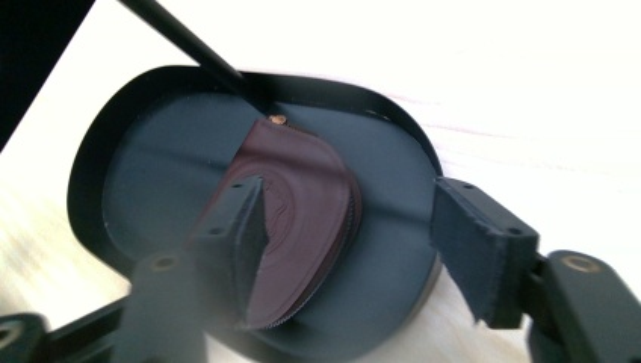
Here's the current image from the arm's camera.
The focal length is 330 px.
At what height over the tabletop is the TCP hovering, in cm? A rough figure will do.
Around 8 centimeters

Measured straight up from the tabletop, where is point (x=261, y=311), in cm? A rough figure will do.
Around 3 centimeters

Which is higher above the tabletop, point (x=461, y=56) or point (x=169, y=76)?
Point (x=169, y=76)

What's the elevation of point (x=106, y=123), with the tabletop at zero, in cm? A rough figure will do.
Around 2 centimeters

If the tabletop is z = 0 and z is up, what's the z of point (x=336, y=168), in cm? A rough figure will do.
Around 3 centimeters

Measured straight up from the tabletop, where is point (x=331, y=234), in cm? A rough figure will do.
Around 3 centimeters

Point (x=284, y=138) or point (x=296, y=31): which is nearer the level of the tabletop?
Point (x=296, y=31)

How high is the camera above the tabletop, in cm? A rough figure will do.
Around 18 centimeters

